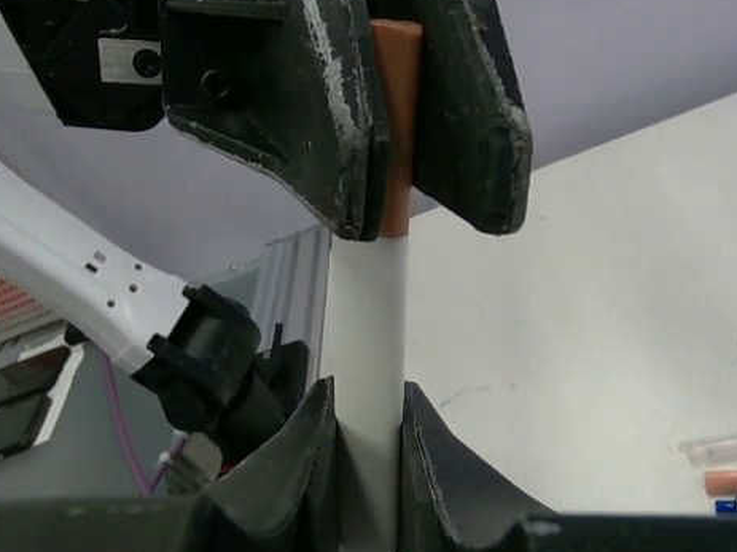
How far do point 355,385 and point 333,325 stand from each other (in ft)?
0.04

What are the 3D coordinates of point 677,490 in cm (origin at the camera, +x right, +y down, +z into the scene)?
(18.0, 12.5, 35.7)

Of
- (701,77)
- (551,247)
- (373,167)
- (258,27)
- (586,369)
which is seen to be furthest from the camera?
(701,77)

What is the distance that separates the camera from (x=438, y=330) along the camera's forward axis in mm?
540

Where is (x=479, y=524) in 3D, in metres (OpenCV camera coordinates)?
(0.013, 0.028, 0.069)

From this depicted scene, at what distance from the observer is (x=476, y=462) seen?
0.308ft

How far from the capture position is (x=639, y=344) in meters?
0.44

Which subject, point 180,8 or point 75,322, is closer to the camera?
point 180,8

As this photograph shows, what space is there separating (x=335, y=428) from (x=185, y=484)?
1.530 ft

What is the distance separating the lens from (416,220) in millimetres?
674

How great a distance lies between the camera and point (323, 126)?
73mm

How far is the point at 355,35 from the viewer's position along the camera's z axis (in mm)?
72

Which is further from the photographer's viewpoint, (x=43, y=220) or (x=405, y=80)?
(x=43, y=220)

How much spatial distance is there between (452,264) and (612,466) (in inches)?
10.10

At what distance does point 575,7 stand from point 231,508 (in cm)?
61.7

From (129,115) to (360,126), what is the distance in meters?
0.20

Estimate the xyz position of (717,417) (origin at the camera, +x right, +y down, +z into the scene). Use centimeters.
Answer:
(21.4, 8.7, 37.7)

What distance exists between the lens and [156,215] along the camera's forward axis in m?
0.74

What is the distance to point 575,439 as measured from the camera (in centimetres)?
41.0

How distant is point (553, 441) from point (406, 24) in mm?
383

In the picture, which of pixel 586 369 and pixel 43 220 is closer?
pixel 43 220

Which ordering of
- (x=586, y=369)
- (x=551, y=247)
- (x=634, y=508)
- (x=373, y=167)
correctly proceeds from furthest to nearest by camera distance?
1. (x=551, y=247)
2. (x=586, y=369)
3. (x=634, y=508)
4. (x=373, y=167)

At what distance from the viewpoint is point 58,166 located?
694 mm
